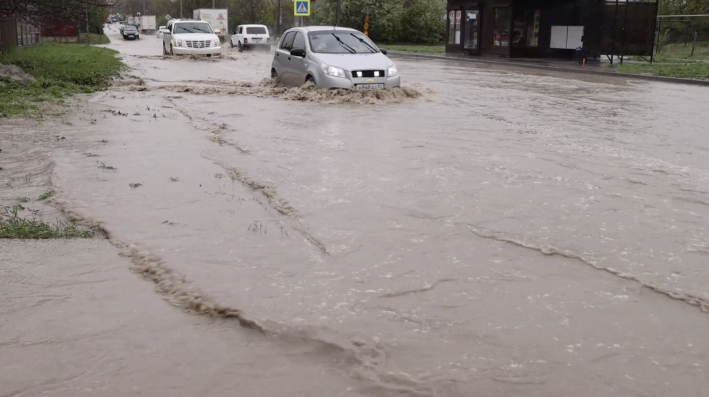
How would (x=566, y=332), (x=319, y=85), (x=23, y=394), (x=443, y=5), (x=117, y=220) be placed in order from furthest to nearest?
1. (x=443, y=5)
2. (x=319, y=85)
3. (x=117, y=220)
4. (x=566, y=332)
5. (x=23, y=394)

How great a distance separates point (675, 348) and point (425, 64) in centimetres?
2599

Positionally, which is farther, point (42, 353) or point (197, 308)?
point (197, 308)

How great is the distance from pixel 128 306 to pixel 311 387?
1.33 meters

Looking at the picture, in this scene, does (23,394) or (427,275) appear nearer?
(23,394)

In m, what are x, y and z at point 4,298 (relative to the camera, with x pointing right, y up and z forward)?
(-1.95, -0.55, 3.99)

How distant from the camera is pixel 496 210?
6.14m

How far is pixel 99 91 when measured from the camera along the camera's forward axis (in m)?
16.2

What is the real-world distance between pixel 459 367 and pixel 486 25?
1245 inches

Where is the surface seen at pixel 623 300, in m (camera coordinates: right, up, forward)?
(1.56, -0.59, 4.27)

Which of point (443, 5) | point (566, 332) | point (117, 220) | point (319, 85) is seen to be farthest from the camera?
point (443, 5)

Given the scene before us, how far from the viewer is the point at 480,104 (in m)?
13.9

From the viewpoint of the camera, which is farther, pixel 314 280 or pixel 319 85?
pixel 319 85

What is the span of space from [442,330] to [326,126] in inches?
287

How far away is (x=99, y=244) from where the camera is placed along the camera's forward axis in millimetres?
4970

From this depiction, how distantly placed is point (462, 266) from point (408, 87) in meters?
10.3

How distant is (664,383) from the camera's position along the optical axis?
130 inches

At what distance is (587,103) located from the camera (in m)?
14.3

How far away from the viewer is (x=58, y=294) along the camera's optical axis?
4.06m

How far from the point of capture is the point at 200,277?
14.6 ft

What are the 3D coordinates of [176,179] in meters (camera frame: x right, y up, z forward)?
(-1.75, 0.18, 7.09)

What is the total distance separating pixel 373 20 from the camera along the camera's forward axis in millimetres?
51064

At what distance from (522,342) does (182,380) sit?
66.2 inches
